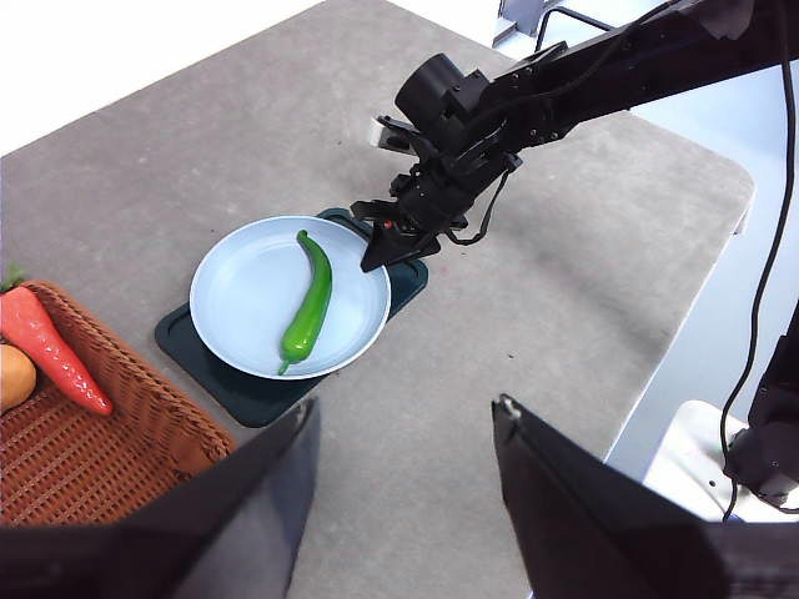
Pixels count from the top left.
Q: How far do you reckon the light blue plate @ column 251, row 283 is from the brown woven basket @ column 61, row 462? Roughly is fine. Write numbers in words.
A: Twenty-four centimetres
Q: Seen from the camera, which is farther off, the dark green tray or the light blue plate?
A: The light blue plate
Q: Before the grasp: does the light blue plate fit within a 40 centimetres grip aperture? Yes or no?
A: Yes
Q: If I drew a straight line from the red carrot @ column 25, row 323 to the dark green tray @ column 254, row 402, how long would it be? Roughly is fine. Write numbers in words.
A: Twenty centimetres
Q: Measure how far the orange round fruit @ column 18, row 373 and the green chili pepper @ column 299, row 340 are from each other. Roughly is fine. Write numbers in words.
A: Twenty-four centimetres
